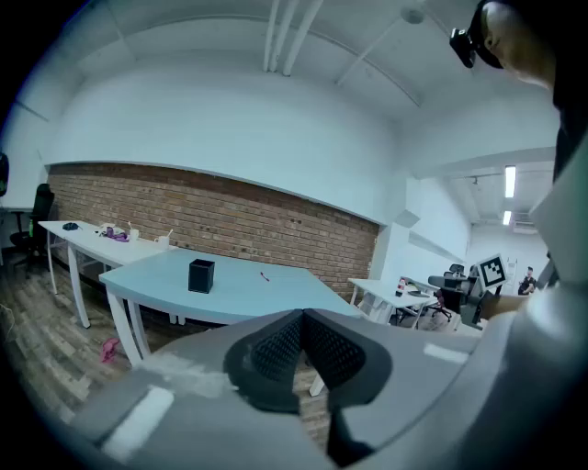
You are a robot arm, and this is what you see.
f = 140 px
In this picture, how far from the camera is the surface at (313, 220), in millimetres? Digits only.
1276
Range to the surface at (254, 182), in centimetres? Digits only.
100.6
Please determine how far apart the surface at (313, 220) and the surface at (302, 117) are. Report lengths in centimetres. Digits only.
97.5
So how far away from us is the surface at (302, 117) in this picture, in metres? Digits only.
1.016
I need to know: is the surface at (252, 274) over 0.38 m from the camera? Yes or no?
yes
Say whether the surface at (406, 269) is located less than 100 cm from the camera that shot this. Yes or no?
no
